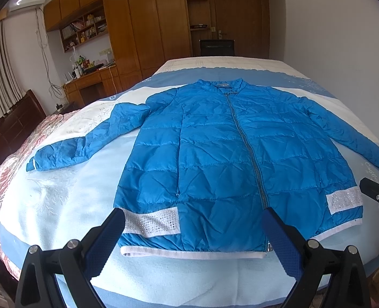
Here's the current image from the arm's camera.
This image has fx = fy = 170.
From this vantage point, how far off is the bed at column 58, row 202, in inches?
10.3 in.
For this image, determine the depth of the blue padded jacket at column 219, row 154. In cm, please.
28.7 cm.
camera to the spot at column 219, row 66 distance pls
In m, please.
0.867 m.
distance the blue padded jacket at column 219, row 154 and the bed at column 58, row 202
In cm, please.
35.8 cm.
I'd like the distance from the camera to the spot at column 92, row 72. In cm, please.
192.1 cm.
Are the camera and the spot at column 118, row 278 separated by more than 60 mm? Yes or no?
Yes.
